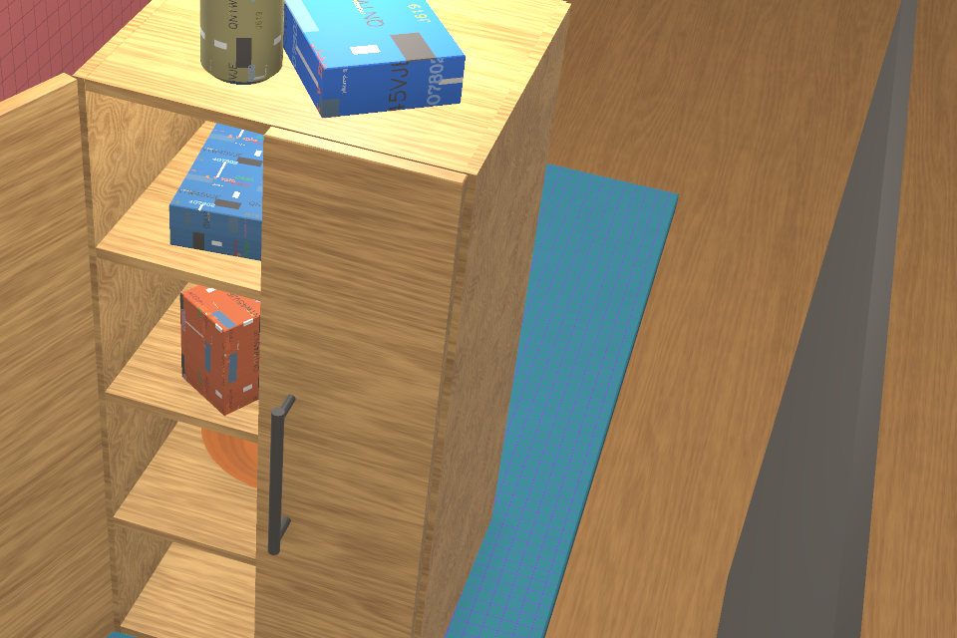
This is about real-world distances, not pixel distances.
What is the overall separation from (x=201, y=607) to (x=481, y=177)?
26.38 inches

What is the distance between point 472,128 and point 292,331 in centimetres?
22.3

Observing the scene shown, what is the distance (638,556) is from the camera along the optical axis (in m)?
2.79

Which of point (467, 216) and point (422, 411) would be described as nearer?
point (467, 216)

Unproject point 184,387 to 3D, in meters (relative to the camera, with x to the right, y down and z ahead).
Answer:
(-0.264, 0.061, 1.376)

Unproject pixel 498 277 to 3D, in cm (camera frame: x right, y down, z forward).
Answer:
(1.8, -3.6, 134.1)

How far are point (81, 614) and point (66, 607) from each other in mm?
31

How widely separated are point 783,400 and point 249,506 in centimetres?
120.1

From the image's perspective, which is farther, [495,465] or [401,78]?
[495,465]

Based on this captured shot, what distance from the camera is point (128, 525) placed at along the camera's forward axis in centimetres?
146.1

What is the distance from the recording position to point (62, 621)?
147.3cm

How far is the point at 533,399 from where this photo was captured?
6.276 ft

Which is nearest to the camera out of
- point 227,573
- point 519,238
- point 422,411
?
point 422,411

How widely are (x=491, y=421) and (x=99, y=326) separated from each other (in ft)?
1.37

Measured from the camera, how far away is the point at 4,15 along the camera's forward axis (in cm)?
178.4

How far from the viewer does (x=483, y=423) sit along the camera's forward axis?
4.866 ft

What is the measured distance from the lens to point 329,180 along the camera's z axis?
113.6cm

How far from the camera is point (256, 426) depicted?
1346 mm

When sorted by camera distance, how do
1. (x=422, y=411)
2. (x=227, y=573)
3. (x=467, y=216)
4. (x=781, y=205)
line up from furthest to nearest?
(x=781, y=205)
(x=227, y=573)
(x=422, y=411)
(x=467, y=216)

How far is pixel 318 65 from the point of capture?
3.739ft

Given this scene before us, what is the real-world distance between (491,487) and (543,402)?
25.8cm

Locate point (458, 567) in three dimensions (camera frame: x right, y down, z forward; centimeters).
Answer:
(-2.1, 25.5, 156.9)

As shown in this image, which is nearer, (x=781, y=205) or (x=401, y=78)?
(x=401, y=78)
